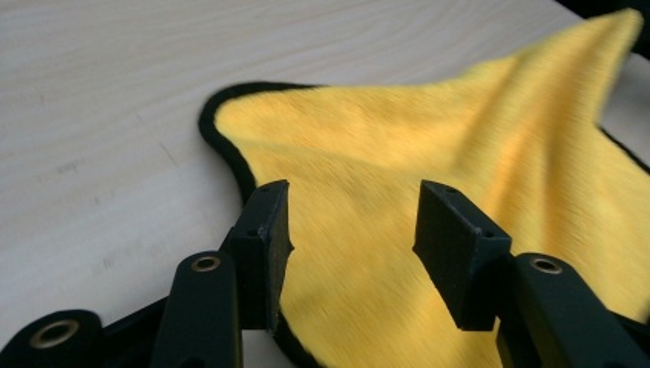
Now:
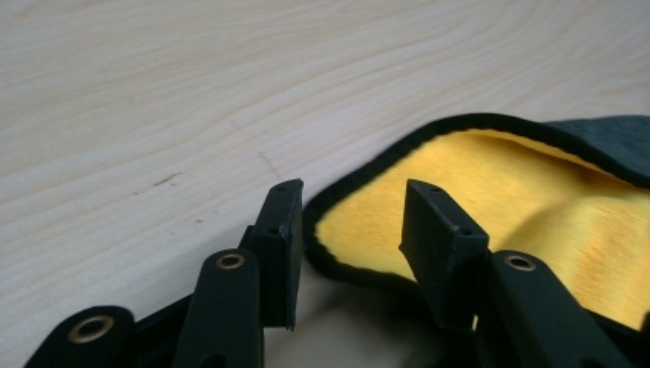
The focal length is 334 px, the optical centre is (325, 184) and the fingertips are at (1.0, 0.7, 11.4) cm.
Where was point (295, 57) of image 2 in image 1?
[205, 59]
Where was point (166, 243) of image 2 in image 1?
[65, 219]
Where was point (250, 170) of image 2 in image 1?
[150, 158]
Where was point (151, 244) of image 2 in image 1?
[51, 221]
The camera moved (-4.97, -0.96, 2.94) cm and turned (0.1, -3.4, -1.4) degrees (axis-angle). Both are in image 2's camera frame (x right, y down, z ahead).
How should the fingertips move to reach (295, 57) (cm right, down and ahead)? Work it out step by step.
Same point in image 1: (205, 59)
Lens distortion: small
Without the rotation = (205, 59) rotated by (-0.1, 3.4, 1.4) degrees = (230, 59)
Disparity in x = 230 - 295 = -65 px
Pixels from centre = 230 - 325 = -95 px
Depth = (focal length * move right - pixels from centre * move ahead) / disparity = (334 * (-4.97) - (-95) * 2.94) / (-65) = (-1659.98 - (-279.3)) / (-65) = -1380.68 / (-65) = 21.2 cm
Right of the camera = (x - centre x) * depth / focal length = (295 - 325) * 21.2 / 334 = -1.9 cm
Down from the camera = (y - centre y) * depth / focal length = (57 - 184) * 21.2 / 334 = -8.1 cm
Offset = (right, down, depth) - fingertips = (-1.9, -8.1, 21.2) - (1.0, 0.7, 11.4) = (-2.9, -8.8, 9.8) cm
Would the fingertips close on that exact spot? no
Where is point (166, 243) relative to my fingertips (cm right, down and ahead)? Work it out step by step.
Same point in image 1: (65, 219)
Lens distortion: small
Without the rotation = (65, 219) rotated by (-0.1, 3.4, 1.4) degrees = (95, 212)
Disparity in x = 95 - 166 = -71 px
Pixels from centre = 95 - 325 = -230 px
Depth = (focal length * move right - pixels from centre * move ahead) / disparity = (334 * (-4.97) - (-230) * 2.94) / (-71) = (-1659.98 - (-676.2)) / (-71) = -983.78 / (-71) = 13.9 cm
Right of the camera = (x - centre x) * depth / focal length = (166 - 325) * 13.9 / 334 = -6.6 cm
Down from the camera = (y - centre y) * depth / focal length = (243 - 184) * 13.9 / 334 = 2.5 cm
Offset = (right, down, depth) - fingertips = (-6.6, 2.5, 13.9) - (1.0, 0.7, 11.4) = (-7.6, 1.8, 2.5) cm
Would the fingertips close on that exact spot? no
